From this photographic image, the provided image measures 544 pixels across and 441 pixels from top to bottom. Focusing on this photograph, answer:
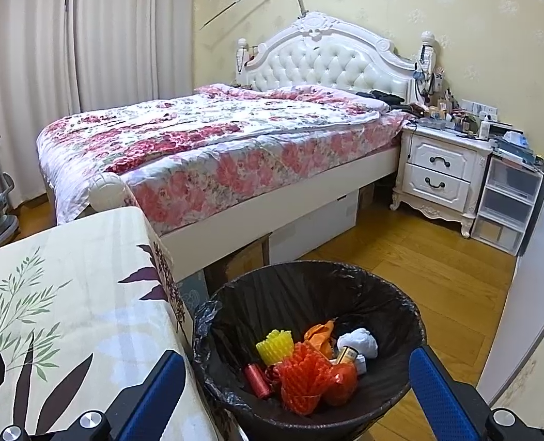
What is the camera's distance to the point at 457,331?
997 mm

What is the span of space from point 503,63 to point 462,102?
431 millimetres

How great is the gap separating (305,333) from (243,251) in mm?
746

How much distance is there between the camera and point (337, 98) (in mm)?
1762

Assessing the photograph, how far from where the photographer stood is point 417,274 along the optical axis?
132.6 cm

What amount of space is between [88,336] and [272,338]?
231 millimetres

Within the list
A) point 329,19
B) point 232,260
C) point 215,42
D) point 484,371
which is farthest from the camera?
point 215,42

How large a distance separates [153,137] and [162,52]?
101.31 inches

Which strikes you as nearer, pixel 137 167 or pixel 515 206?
pixel 137 167

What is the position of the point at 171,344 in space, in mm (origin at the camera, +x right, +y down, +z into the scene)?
(-90, 105, 253)

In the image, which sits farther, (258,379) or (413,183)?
(413,183)

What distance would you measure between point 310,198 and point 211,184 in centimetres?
51.3

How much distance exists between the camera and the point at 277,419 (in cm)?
24.5

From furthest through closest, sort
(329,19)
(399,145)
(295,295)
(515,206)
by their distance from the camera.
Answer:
1. (329,19)
2. (399,145)
3. (515,206)
4. (295,295)

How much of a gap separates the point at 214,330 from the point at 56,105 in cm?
294.3

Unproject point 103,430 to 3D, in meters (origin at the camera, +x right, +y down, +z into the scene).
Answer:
(-0.045, 0.051, 0.059)

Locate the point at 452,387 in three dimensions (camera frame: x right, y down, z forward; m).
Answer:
(0.053, 0.048, 0.073)

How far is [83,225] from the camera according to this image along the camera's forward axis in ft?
1.484

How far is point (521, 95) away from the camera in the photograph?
1.424m

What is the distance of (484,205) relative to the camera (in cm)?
151.9

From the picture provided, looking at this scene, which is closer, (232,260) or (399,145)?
(232,260)

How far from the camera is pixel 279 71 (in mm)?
2613

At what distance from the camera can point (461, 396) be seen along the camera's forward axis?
0.223ft
